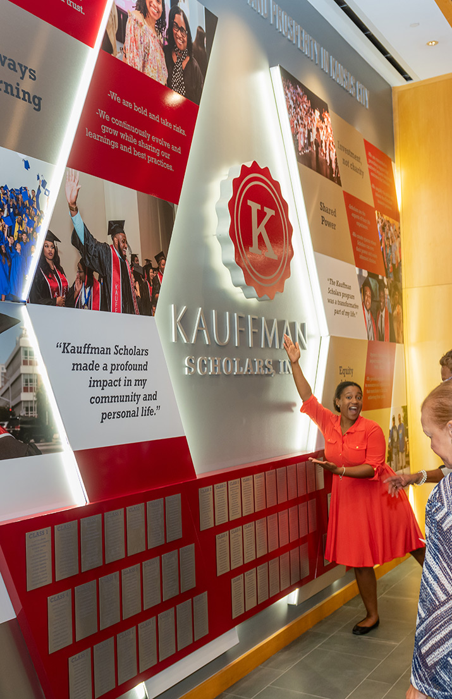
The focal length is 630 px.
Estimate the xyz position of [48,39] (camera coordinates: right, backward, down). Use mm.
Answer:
(-678, -2430, -1187)

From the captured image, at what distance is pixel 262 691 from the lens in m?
3.25

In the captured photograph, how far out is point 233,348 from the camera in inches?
141

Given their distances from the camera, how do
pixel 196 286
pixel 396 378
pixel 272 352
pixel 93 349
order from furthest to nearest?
pixel 396 378
pixel 272 352
pixel 196 286
pixel 93 349

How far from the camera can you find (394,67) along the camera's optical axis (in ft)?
19.3

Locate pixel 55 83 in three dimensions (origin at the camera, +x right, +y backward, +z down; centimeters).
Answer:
(-66, -247, -103)

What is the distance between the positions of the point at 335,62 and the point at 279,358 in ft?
8.41

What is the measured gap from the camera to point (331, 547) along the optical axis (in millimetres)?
4004

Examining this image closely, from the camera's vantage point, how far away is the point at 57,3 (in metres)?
2.47

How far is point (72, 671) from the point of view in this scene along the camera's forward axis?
2.30 meters

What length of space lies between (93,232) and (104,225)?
0.08 m

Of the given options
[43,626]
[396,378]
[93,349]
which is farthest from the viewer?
[396,378]

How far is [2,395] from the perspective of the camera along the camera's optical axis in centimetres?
224

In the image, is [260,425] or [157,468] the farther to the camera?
[260,425]

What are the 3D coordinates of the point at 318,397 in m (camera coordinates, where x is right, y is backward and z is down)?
(0.64, -4.41, 0.33)

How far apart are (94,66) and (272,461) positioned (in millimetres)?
2265

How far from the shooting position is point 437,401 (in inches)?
58.6

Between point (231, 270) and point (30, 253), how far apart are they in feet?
4.49

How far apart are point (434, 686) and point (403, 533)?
2701 mm

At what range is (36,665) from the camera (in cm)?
220

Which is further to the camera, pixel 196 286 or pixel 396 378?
pixel 396 378

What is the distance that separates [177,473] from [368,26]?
406 centimetres

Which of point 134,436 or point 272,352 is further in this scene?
point 272,352
